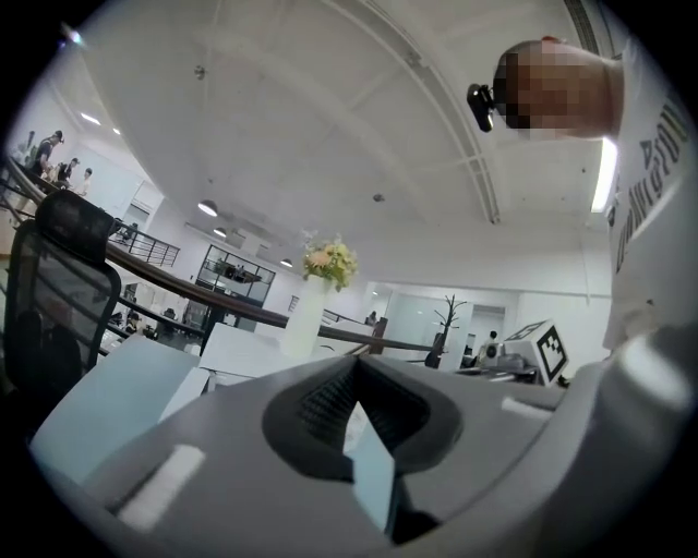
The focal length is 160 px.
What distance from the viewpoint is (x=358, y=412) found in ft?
1.201

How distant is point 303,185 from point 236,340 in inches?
144.92

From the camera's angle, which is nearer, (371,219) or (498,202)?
(498,202)

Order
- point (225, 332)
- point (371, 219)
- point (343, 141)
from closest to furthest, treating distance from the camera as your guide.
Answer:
point (225, 332)
point (343, 141)
point (371, 219)

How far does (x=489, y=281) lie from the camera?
2291 millimetres

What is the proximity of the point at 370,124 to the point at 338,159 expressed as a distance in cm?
85.1

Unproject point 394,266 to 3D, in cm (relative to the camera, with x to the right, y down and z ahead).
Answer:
(95.9, -25.9, 365.4)

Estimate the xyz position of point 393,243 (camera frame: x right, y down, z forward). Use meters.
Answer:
(0.987, -0.822, 3.830)

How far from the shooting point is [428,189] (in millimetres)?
2556

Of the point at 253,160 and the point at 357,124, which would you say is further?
the point at 253,160

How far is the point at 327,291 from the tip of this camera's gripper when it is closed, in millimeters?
368

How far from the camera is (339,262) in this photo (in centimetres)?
45.2

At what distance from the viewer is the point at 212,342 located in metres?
0.289

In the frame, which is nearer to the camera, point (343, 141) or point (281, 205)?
point (343, 141)

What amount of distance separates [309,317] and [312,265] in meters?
0.144

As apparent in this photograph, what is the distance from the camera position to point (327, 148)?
2305mm

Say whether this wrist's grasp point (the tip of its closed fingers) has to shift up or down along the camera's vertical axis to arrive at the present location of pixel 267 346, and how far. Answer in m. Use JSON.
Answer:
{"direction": "down", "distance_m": 0.142}

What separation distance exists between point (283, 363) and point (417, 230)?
3790mm

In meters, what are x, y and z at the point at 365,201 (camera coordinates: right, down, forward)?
(0.297, -1.627, 3.291)

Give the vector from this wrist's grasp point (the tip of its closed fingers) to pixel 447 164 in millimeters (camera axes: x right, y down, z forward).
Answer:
(1377, -1705, 1798)

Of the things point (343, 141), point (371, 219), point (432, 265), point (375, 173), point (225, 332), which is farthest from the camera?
point (371, 219)

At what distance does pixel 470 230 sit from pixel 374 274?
7.518 ft

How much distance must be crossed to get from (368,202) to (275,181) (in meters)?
2.144

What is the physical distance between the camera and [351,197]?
10.834 ft

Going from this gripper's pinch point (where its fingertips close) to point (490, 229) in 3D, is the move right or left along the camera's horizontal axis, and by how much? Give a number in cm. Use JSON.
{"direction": "right", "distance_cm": 256.7}

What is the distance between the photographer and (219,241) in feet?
15.662

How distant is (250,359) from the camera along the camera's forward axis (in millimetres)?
305
